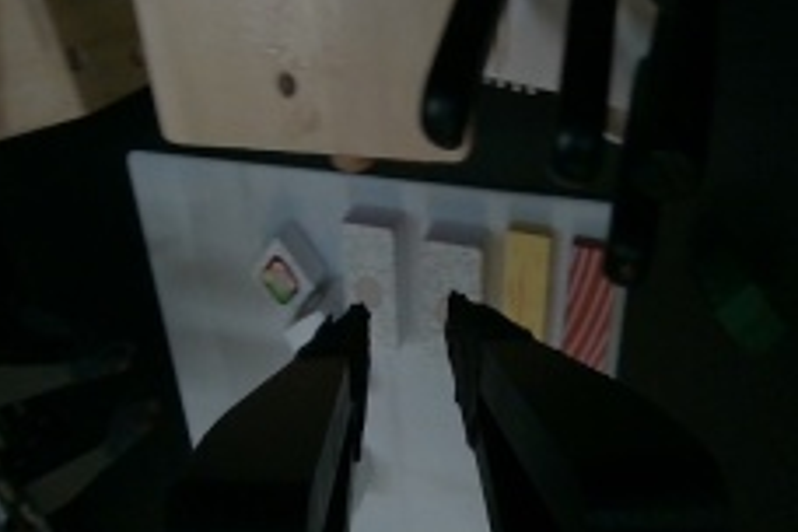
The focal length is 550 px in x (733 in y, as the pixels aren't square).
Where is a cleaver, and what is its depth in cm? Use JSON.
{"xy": [474, 26], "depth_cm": 13.8}
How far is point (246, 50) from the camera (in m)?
0.22
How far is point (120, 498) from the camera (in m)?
0.62
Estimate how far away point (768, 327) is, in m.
0.26
